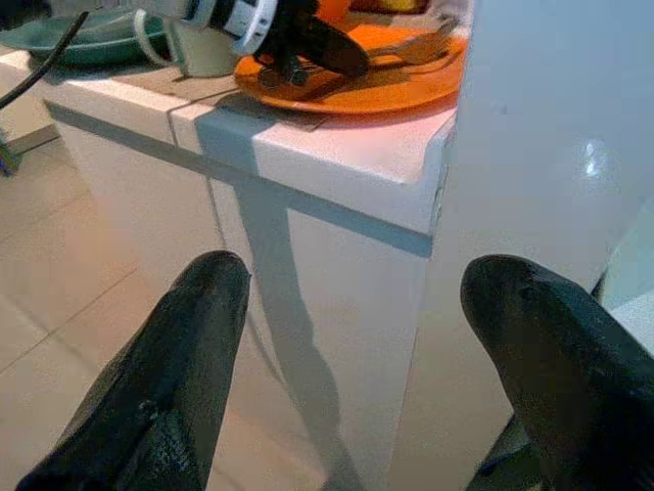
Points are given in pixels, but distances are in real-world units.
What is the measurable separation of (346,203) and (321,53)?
0.125 metres

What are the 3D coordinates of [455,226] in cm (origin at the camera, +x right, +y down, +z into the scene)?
(7.4, -0.9, 23.9)

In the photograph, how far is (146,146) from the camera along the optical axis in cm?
43.1

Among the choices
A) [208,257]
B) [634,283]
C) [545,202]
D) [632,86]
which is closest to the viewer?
[208,257]

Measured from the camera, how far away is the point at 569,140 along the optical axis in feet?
0.568

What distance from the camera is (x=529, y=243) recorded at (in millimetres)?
214

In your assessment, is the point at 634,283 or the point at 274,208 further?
the point at 274,208

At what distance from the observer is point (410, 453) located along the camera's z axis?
49.1cm

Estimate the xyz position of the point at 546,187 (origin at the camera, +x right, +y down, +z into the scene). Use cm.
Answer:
(10.1, -2.5, 19.1)

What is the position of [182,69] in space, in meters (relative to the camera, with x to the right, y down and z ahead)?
(-0.140, -0.167, 0.403)

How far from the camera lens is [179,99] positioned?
363 mm

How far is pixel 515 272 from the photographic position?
8.6cm

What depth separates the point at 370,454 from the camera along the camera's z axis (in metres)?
0.583

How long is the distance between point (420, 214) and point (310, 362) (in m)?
0.316

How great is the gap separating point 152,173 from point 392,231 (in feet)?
0.984

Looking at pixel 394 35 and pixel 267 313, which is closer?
pixel 394 35

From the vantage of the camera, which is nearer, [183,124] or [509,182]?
[509,182]

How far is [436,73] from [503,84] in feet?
0.601

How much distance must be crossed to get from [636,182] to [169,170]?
1.292 ft

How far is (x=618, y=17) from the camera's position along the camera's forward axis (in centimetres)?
14.1

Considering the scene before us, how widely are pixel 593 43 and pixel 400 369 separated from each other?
306mm

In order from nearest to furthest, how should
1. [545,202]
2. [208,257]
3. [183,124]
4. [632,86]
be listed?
[208,257], [632,86], [545,202], [183,124]

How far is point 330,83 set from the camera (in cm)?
34.1
